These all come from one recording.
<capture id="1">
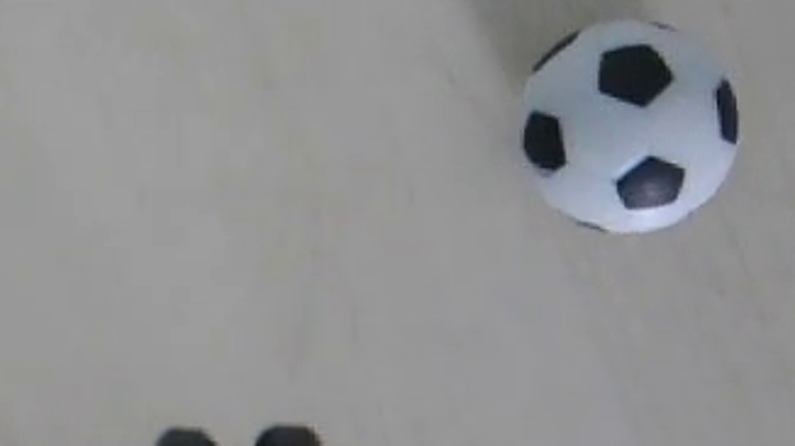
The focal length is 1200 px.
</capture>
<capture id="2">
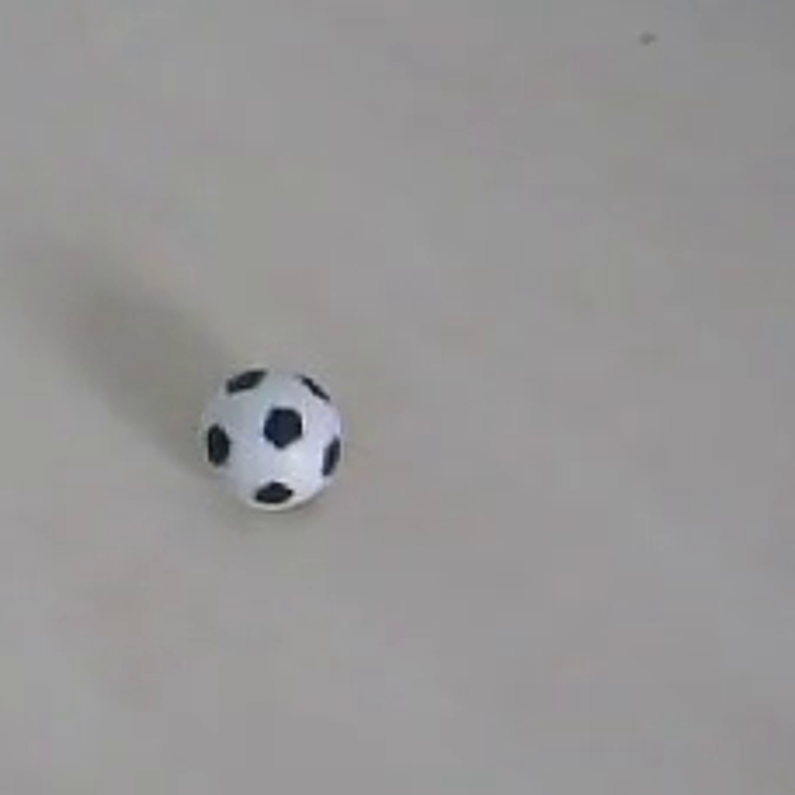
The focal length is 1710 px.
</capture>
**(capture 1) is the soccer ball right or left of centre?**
Right.

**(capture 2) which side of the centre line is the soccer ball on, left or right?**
Left.

